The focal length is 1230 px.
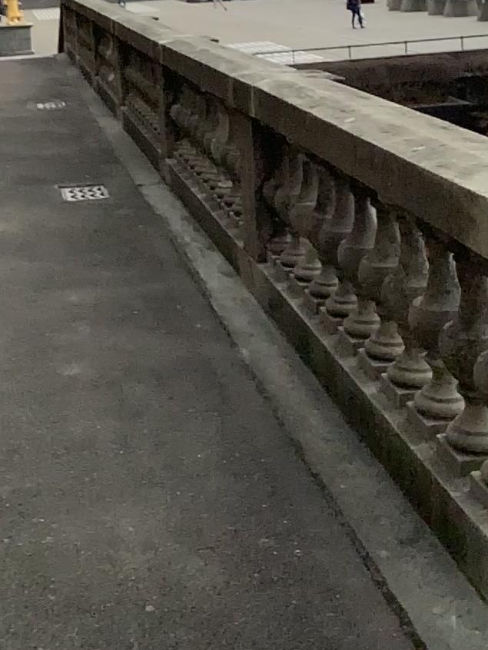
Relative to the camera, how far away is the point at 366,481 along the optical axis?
13.0 feet

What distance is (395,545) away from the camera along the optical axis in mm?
3565

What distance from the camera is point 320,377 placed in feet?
15.7

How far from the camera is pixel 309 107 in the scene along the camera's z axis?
4377 millimetres

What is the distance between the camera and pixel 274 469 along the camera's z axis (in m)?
4.07

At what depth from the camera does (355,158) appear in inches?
154

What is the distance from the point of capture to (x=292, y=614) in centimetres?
324
